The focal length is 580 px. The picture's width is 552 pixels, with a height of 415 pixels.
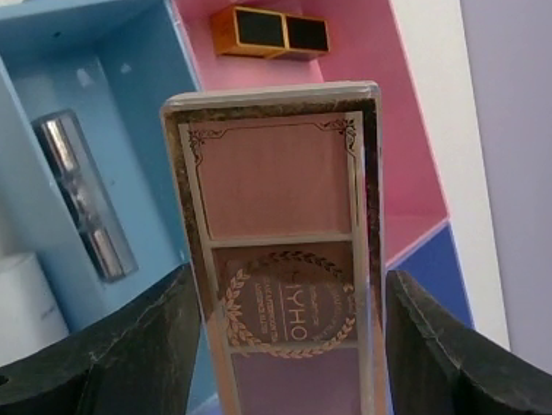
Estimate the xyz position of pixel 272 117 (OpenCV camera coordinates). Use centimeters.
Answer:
(-0.1, -1.9, 12.3)

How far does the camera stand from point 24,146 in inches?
8.19

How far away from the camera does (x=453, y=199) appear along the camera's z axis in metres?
0.49

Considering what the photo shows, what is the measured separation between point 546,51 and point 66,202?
42.2 centimetres

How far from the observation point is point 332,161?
126 millimetres

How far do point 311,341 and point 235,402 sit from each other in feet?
0.10

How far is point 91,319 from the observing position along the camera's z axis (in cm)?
23.1

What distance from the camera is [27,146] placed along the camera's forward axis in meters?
0.20

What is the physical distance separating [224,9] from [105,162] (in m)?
0.11

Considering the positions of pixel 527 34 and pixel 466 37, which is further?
pixel 466 37

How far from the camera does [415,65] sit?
1.520 feet

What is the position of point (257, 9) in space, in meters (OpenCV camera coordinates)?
(-0.010, -0.113, 0.328)

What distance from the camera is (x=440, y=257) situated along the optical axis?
0.37 meters

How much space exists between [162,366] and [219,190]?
0.04 meters

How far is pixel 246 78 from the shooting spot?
0.35 m

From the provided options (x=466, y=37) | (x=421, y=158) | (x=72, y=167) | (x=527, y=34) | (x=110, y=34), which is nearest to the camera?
(x=72, y=167)

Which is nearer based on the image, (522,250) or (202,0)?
(202,0)

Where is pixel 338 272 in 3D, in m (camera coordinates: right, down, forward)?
(0.015, 0.016, 0.138)

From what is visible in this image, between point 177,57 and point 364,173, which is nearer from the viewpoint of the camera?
point 364,173

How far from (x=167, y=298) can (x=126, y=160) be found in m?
0.19

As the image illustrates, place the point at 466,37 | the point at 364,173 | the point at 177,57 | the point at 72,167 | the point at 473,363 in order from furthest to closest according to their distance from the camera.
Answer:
the point at 466,37 → the point at 177,57 → the point at 72,167 → the point at 364,173 → the point at 473,363

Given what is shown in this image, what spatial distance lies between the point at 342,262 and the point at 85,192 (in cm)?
11.3

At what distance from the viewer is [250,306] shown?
14.5 cm
